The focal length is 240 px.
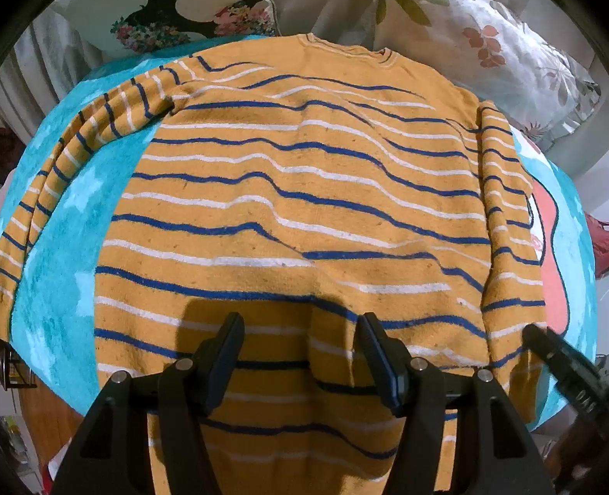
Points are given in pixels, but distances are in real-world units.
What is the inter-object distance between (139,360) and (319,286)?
0.112 meters

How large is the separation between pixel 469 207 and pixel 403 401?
0.159 m

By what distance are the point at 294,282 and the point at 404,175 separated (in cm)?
11.7

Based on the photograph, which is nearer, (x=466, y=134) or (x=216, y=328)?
(x=216, y=328)

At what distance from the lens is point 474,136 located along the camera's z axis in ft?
0.662

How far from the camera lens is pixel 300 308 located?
0.114 m

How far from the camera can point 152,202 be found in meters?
0.136

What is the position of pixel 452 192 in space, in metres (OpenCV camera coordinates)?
(0.119, -0.045, 0.161)

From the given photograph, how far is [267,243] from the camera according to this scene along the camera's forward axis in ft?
0.403

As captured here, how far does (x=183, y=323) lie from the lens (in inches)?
4.46

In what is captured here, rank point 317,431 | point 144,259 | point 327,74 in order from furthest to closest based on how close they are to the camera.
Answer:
point 327,74 > point 144,259 > point 317,431

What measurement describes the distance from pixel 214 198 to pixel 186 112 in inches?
3.93

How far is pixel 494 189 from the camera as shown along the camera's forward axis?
159 millimetres

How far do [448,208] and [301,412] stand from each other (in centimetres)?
16.9

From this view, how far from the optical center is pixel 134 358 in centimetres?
9.9

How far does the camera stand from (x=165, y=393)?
0.055 m

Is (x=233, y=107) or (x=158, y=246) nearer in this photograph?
(x=158, y=246)

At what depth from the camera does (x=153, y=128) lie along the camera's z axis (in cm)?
16.9

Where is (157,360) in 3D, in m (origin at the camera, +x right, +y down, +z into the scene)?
(-0.082, 0.062, 0.104)

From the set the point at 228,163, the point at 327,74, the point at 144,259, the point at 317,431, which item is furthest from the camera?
the point at 327,74

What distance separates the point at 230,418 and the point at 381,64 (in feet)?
1.210

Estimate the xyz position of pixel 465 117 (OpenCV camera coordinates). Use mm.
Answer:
(199, -164, 212)
